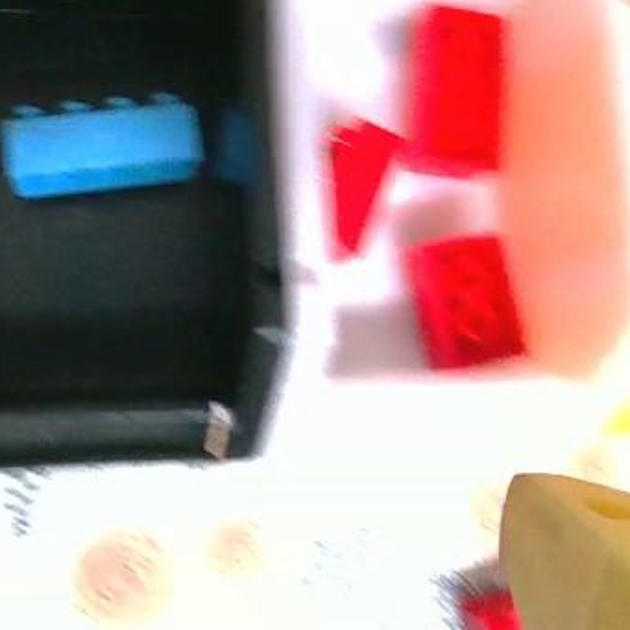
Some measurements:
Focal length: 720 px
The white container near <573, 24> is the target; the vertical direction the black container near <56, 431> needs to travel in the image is up.
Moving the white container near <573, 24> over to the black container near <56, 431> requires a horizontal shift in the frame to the left.
